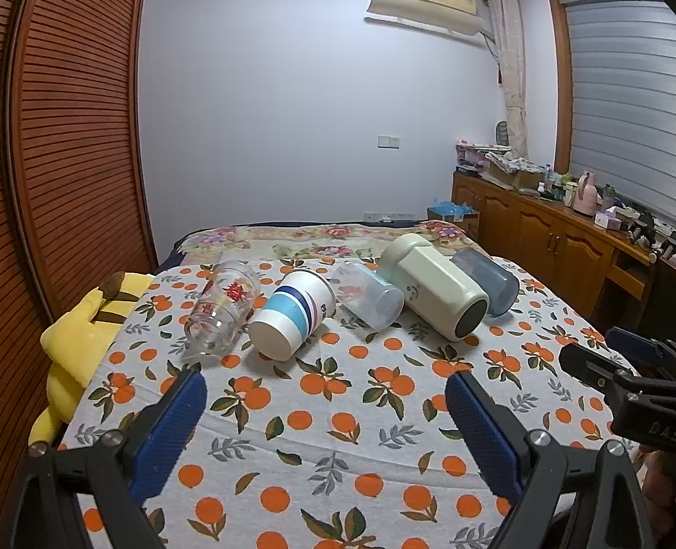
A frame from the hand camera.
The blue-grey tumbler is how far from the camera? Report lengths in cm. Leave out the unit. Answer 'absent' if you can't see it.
38.1
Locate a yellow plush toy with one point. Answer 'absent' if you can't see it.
column 79, row 334
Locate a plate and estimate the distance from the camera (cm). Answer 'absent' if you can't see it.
absent
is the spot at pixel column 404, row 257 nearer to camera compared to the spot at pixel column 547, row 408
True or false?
false
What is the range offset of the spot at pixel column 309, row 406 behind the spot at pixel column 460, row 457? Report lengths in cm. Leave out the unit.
4.9
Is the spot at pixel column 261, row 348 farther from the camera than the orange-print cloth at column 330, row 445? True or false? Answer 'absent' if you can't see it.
true
